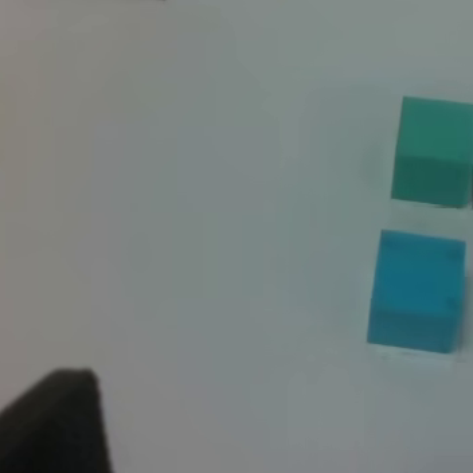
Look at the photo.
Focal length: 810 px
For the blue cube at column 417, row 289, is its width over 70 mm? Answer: No.
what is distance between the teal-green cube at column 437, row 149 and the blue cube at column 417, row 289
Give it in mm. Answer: In the real scene, the teal-green cube at column 437, row 149 and the blue cube at column 417, row 289 are separated by 76 mm, point to point.
